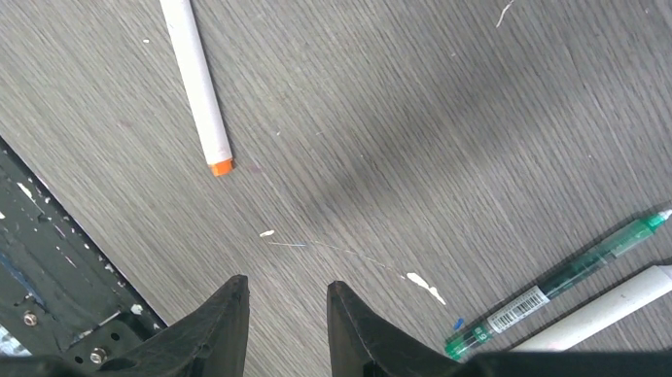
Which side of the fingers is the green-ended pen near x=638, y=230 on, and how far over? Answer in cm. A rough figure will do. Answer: 16 to the right
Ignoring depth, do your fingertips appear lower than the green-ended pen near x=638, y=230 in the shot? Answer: yes
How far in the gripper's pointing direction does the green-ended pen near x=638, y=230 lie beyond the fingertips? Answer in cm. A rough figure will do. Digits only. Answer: 4
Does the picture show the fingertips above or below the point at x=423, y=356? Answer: above
